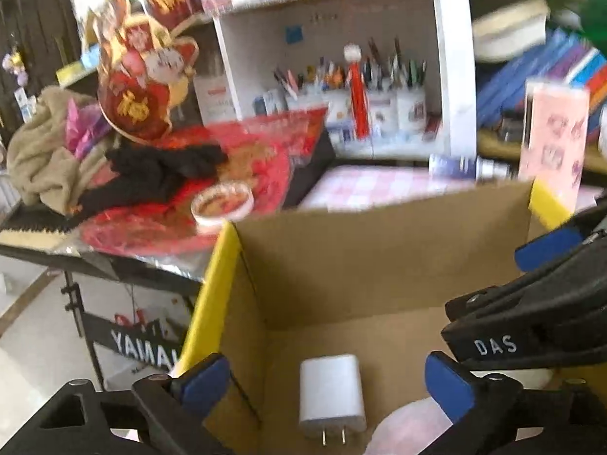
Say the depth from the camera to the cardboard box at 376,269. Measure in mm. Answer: about 285 millimeters
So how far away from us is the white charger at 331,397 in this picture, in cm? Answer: about 23.3 centimeters
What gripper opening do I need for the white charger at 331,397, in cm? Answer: about 4.3 centimeters
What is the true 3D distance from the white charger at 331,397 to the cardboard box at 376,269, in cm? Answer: about 10.6 centimeters
